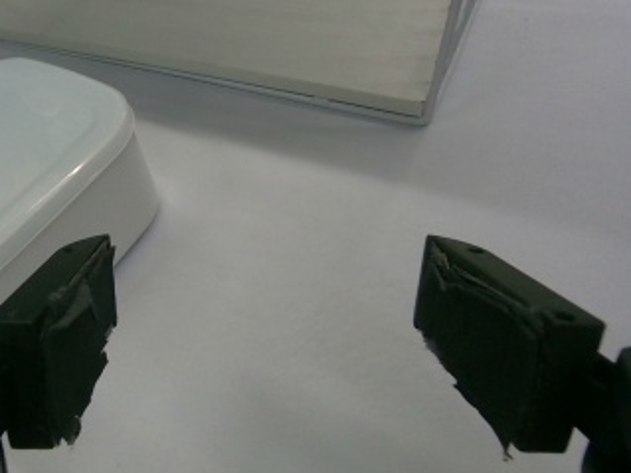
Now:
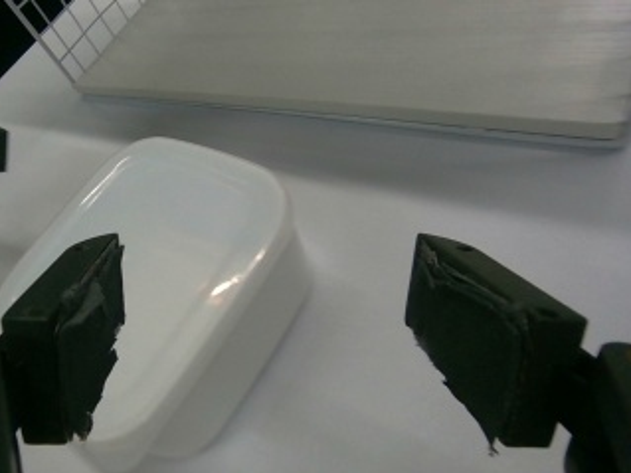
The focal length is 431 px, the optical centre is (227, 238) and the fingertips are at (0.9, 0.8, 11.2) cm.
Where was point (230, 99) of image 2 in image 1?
[114, 53]
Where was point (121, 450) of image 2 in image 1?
out of view
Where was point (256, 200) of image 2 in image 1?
[100, 111]
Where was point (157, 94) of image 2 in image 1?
[45, 41]
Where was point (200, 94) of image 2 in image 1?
[87, 45]
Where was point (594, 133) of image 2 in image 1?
[404, 109]
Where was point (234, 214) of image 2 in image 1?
[76, 123]
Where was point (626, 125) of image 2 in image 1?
[424, 103]
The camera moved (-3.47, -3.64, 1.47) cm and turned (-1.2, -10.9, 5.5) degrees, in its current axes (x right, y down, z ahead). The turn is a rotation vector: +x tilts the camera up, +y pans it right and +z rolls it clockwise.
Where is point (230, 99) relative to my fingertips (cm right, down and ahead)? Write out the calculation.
Match in image 1: (114, 53)
Lens distortion: small
With the camera's turn undone = (114, 53) rotated by (1.2, 10.9, -5.5) degrees = (181, 56)
Disparity in x = 181 - 230 = -49 px
Pixels from centre = 181 - 227 = -46 px
Depth = (focal length * move right - pixels from centre * move ahead) / disparity = (431 * (-3.47) - (-46) * 1.47) / (-49) = (-1495.57 - (-67.62)) / (-49) = -1427.95 / (-49) = 29.1 cm
Right of the camera = (x - centre x) * depth / focal length = (230 - 227) * 29.1 / 431 = 0.2 cm
Down from the camera = (y - centre y) * depth / focal length = (99 - 238) * 29.1 / 431 = -9.4 cm
Offset = (right, down, depth) - fingertips = (0.2, -9.4, 29.1) - (0.9, 0.8, 11.2) = (-0.7, -10.2, 17.9) cm
If I closed now, would that point be between the fingertips? no
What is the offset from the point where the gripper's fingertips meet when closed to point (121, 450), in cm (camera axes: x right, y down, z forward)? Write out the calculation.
Match in image 1: out of view, so can't triangulate
Depth: about 14.0 cm
Right of the camera = (x - centre x) * depth / focal length = (121 - 227) * 14.0 / 431 = -3.4 cm
Down from the camera = (y - centre y) * depth / focal length = (450 - 238) * 14.0 / 431 = 6.9 cm
Offset = (right, down, depth) - fingertips = (-3.4, 6.9, 14.0) - (0.9, 0.8, 11.2) = (-4.3, 6.1, 2.8) cm
If I closed now, would that point be between the fingertips? no
